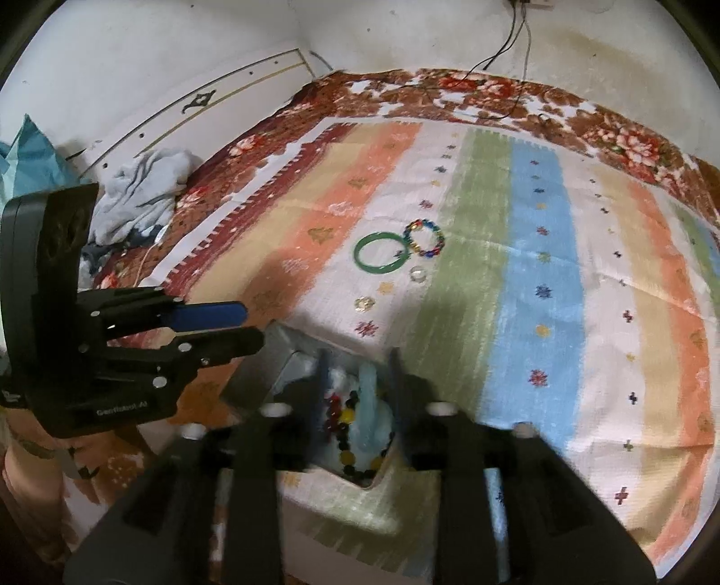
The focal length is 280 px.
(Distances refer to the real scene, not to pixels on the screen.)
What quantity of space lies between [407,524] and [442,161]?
1.873 feet

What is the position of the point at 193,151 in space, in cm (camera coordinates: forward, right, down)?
(69.1, -53.7, -45.0)

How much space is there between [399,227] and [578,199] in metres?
0.360

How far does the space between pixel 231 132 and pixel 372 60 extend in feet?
2.205

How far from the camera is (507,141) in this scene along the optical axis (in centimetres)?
51.7

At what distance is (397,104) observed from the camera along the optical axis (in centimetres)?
72.0

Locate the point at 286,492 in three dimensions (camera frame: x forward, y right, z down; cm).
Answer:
(20.6, -7.0, 19.2)

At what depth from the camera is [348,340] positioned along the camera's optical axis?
0.964 feet

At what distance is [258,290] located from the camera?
0.352 m

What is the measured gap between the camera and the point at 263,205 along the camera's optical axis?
1.605ft

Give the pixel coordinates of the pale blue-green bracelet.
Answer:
(371,405)

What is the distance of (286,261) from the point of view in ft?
1.249

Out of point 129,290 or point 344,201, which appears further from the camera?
point 344,201

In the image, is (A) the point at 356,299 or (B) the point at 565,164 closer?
(A) the point at 356,299

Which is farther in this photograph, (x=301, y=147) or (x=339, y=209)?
(x=301, y=147)

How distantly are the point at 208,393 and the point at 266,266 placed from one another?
194 millimetres

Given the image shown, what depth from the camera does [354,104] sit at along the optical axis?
759mm

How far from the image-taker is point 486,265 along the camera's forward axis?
1.073 ft
